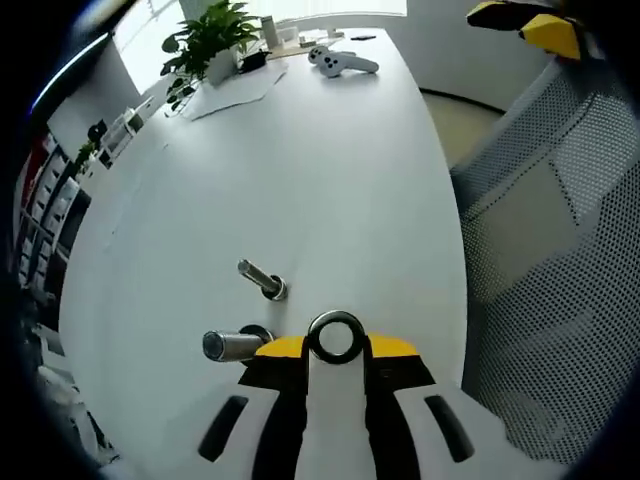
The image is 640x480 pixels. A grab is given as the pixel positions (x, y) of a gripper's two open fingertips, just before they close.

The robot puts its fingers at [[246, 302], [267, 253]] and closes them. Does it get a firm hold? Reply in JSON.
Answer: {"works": true}

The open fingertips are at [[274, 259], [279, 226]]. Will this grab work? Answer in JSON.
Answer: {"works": false, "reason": "misses"}

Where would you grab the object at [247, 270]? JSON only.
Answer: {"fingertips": [[242, 296], [284, 261]]}

